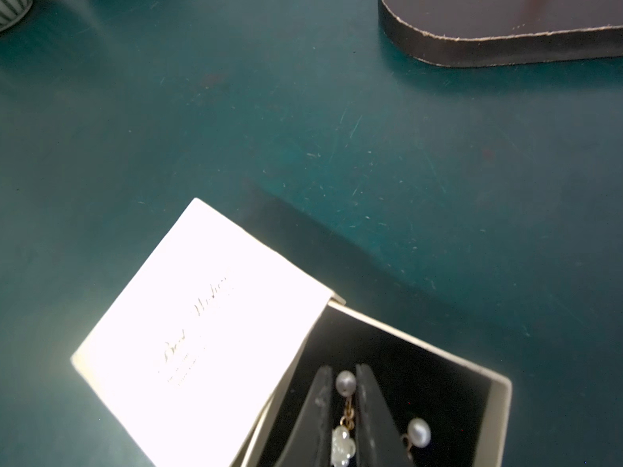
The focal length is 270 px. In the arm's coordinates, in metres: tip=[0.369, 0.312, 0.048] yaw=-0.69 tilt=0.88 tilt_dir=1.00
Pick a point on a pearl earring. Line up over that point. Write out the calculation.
Pearl earring: pixel (342, 443)
Spot straight below the gripper: (338, 383)
Offset right in the image ≈ 0.000 m
Offset up in the image ≈ -0.019 m
Image right, in the arm's axes = (cos(yaw), sin(yaw)) = (cos(-0.69), sin(-0.69)) = (0.771, -0.637)
Image up, in the arm's axes = (-sin(yaw), cos(yaw)) = (0.637, 0.771)
Move = offset right · image right + offset up · image up = 0.000 · (0.771, -0.637) + (-0.019) · (0.637, 0.771) = (-0.012, -0.015) m
New position = tip + move = (0.369, 0.312) + (-0.012, -0.015) = (0.357, 0.297) m
Distance to move = √((-0.012)² + (-0.015)²) = 0.019 m
Lined up already (within 0.02 m)? 0.019 < 0.02, so yes
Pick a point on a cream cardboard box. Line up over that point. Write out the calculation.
Cream cardboard box: pixel (200, 358)
Spot straight below the gripper: (338, 383)
Offset right in the image ≈ -0.054 m
Offset up in the image ≈ 0.007 m
Image right, in the arm's axes = (cos(yaw), sin(yaw)) = (cos(-0.69), sin(-0.69)) = (0.771, -0.637)
Image up, in the arm's axes = (-sin(yaw), cos(yaw)) = (0.637, 0.771)
Move = offset right · image right + offset up · image up = -0.054 · (0.771, -0.637) + 0.007 · (0.637, 0.771) = (-0.037, 0.040) m
New position = tip + move = (0.369, 0.312) + (-0.037, 0.040) = (0.332, 0.352) m
Distance to move = √((-0.037)² + 0.040²) = 0.054 m
Lined up already (within 0.02 m)? 0.054 ≥ 0.02, so no
